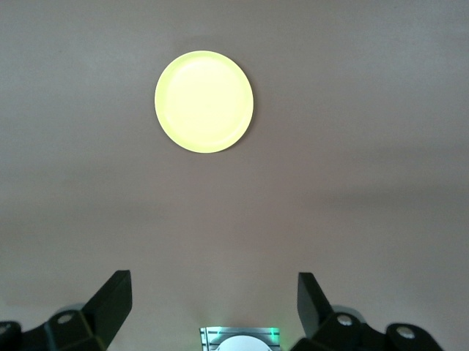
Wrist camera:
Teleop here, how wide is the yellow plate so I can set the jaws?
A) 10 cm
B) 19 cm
B)
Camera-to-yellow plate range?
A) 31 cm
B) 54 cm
B)
